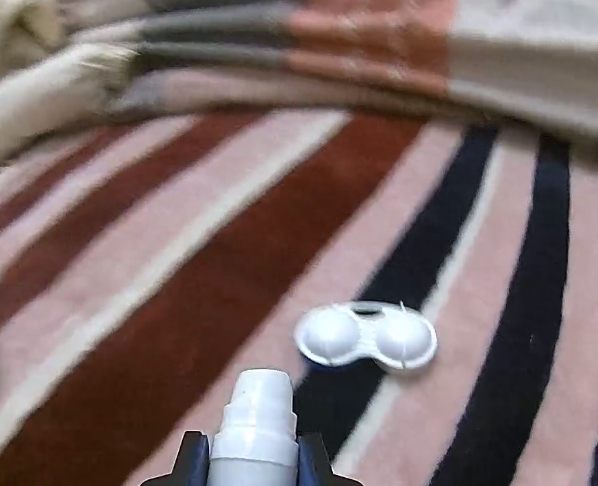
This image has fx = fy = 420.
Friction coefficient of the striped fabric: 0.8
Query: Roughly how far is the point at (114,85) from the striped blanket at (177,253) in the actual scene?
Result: 323 mm
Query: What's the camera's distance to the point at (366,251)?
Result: 238 mm
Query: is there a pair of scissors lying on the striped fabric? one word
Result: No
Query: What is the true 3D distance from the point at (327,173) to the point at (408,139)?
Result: 92 mm
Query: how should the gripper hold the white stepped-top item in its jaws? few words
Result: Gently but firmly, keeping it upright
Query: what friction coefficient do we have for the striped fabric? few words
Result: 0.8 friction coefficient
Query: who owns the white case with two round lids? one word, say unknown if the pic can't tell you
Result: Unknown
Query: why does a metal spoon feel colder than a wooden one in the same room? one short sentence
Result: Metal conducts heat away from your hand faster than wood does.
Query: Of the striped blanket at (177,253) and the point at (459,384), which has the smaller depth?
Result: The point at (459,384)
